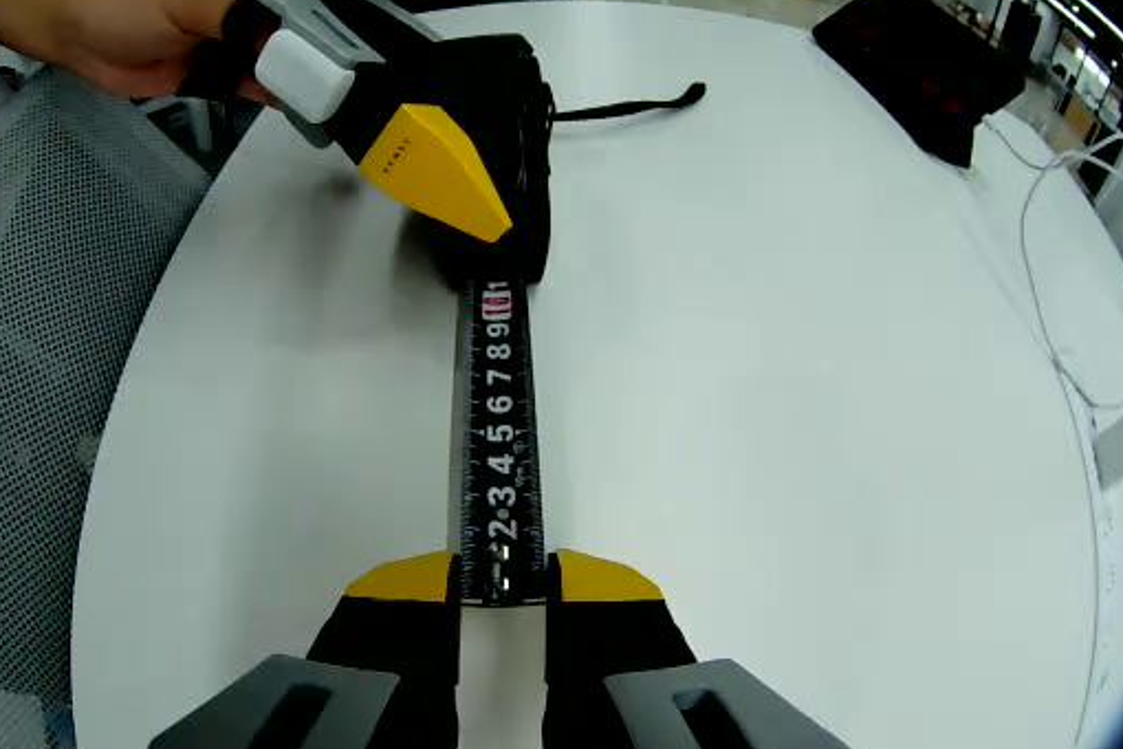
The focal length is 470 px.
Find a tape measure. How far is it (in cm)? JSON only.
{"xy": [503, 507], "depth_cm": 11.7}
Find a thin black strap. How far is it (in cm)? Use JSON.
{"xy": [692, 95], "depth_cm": 27.2}
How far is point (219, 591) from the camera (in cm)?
12.9
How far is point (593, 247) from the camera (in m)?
0.207
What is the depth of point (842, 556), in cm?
12.2
